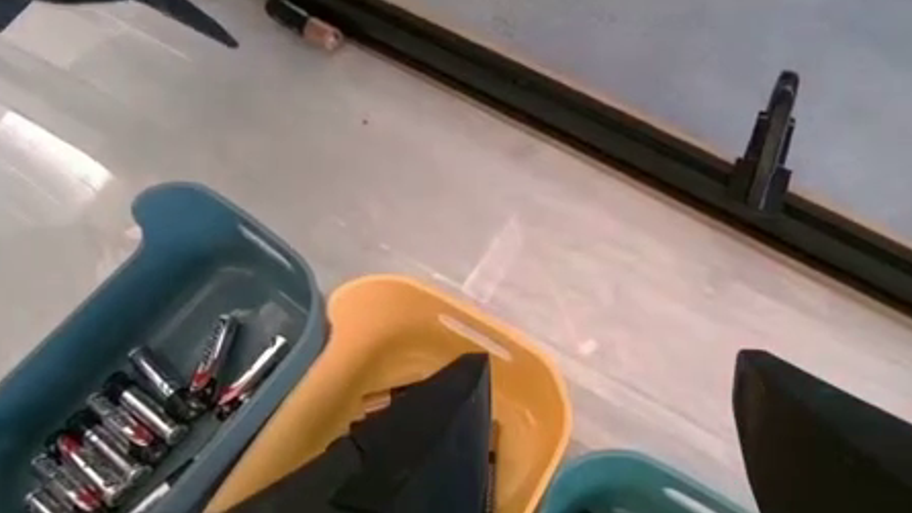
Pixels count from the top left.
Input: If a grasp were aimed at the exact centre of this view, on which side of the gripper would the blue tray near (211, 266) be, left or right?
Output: left
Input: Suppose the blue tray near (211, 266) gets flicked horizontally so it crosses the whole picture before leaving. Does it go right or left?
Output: right
